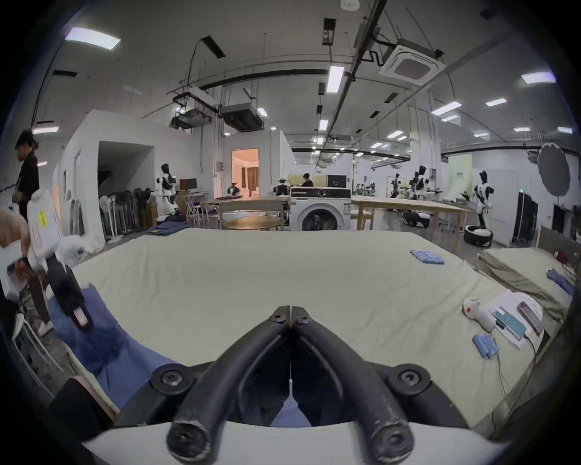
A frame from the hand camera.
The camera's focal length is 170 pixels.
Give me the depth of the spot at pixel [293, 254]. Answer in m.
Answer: 0.726 m.
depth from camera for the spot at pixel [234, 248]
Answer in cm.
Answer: 80.6 cm.
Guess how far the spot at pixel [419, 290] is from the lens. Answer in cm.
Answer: 41.4 cm.
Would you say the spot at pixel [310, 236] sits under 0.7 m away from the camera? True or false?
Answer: False.
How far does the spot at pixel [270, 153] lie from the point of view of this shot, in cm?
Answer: 601.6 cm.
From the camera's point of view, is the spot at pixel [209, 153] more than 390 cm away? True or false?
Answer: True.
